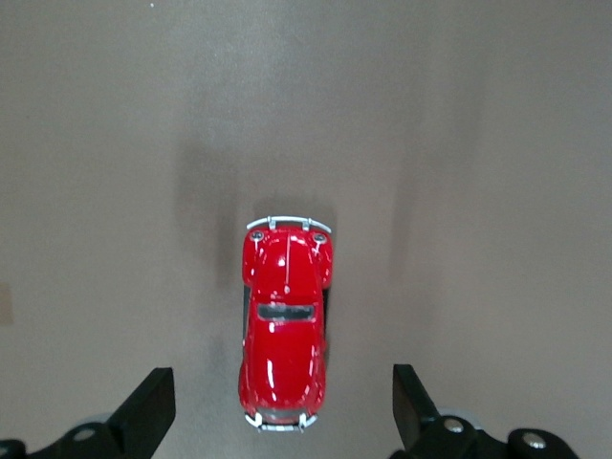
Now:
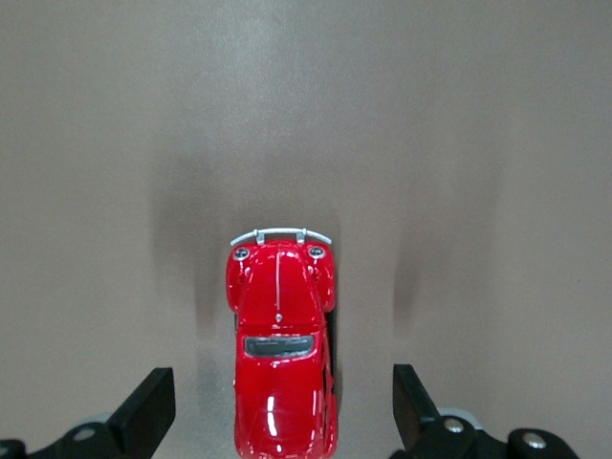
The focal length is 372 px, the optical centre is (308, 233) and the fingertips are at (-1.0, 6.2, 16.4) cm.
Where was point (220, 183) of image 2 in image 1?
[237, 174]
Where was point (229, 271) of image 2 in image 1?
[245, 250]
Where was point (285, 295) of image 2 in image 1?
[293, 272]
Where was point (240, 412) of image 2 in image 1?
[249, 366]
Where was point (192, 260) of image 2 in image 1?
[211, 240]
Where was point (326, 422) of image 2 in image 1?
[318, 379]
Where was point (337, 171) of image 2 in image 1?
[337, 168]
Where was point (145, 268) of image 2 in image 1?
[169, 246]
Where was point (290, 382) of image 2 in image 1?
[293, 342]
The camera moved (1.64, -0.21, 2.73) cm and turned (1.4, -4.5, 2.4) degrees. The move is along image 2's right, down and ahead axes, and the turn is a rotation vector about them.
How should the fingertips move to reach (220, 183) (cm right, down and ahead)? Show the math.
Same point in image 1: (237, 174)
Lens distortion: small
Corrected for the turn = (237, 174) rotated by (-1.4, 4.5, -2.4) degrees = (265, 186)
Disparity in x = 265 - 220 = 45 px
Pixels from centre = 265 - 308 = -43 px
Depth = (focal length * move right - pixels from centre * move ahead) / disparity = (372 * 1.64 - (-43) * 2.73) / 45 = (610.08 - (-117.39)) / 45 = 727.47 / 45 = 16.2 cm
Right of the camera = (x - centre x) * depth / focal length = (220 - 308) * 16.2 / 372 = -3.8 cm
Down from the camera = (y - centre y) * depth / focal length = (183 - 233) * 16.2 / 372 = -2.2 cm
From the fingertips = (right, down, depth) - fingertips = (-3.8, -2.2, 16.2) - (-1.0, 6.2, 16.4) = (-2.8, -8.4, -0.2) cm
Between the fingers? no
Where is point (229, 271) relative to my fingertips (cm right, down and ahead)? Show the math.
Same point in image 1: (245, 250)
Lens distortion: small
Corrected for the turn = (245, 250) rotated by (-1.4, 4.5, -2.4) degrees = (276, 261)
Disparity in x = 276 - 229 = 47 px
Pixels from centre = 276 - 308 = -32 px
Depth = (focal length * move right - pixels from centre * move ahead) / disparity = (372 * 1.64 - (-32) * 2.73) / 47 = (610.08 - (-87.36)) / 47 = 697.44 / 47 = 14.8 cm
Right of the camera = (x - centre x) * depth / focal length = (229 - 308) * 14.8 / 372 = -3.1 cm
Down from the camera = (y - centre y) * depth / focal length = (271 - 233) * 14.8 / 372 = 1.5 cm
From the fingertips = (right, down, depth) - fingertips = (-3.1, 1.5, 14.8) - (-1.0, 6.2, 16.4) = (-2.1, -4.7, -1.6) cm
Between the fingers? no
